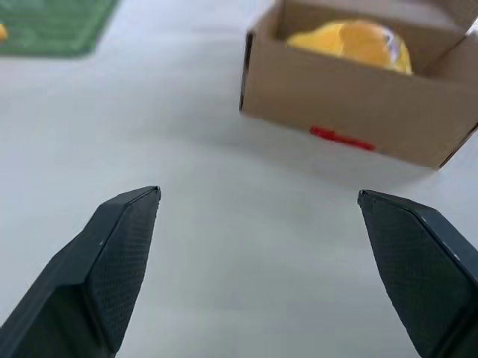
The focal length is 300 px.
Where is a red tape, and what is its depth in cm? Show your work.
Pixel: (341, 139)
Opposite edges: (310, 130), (373, 147)
Apparent size = sqrt((373 - 310)^2 + (147 - 130)^2) = 65 px
Physical size: about 4.7 cm
Distance from the camera = focal length * physical size / apparent size = 300 * 4.7 / 65 = 21.7 cm
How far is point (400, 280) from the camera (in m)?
0.076
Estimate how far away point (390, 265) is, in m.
0.082
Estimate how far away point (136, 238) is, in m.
0.079
